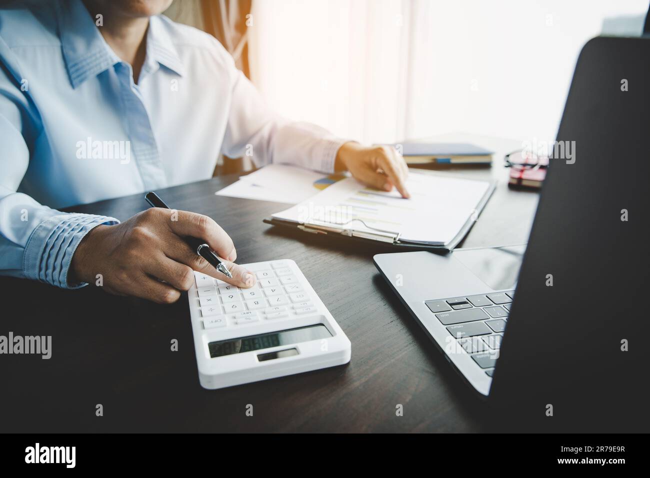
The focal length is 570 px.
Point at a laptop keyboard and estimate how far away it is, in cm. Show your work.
Pixel: (476, 323)
Edges: (451, 297), (499, 348)
Size in the image = √((499 - 451)² + (348 - 297)²) = 70 px
Actual size ≈ 6.1 cm
Distance = focal length · actual size / size in the image = 570 · 6.1 / 70 = 49.7 cm
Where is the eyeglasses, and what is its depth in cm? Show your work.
Pixel: (525, 160)
Edges: (504, 159), (548, 162)
Size in the image = √((548 - 504)² + (162 - 159)²) = 44 px
Actual size ≈ 7.1 cm
Distance = focal length · actual size / size in the image = 570 · 7.1 / 44 = 92.0 cm
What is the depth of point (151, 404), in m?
0.424
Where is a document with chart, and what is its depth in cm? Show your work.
Pixel: (392, 211)
Edges: (266, 221), (482, 207)
Size in the image = √((482 - 266)² + (221 - 207)²) = 216 px
Actual size ≈ 28.4 cm
Distance = focal length · actual size / size in the image = 570 · 28.4 / 216 = 74.9 cm
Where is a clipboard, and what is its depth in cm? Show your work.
Pixel: (384, 233)
Edges: (265, 222), (476, 220)
Size in the image = √((476 - 265)² + (222 - 220)²) = 211 px
Actual size ≈ 25.0 cm
Distance = focal length · actual size / size in the image = 570 · 25.0 / 211 = 67.5 cm
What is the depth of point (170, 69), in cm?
102.0
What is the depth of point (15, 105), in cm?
79.0
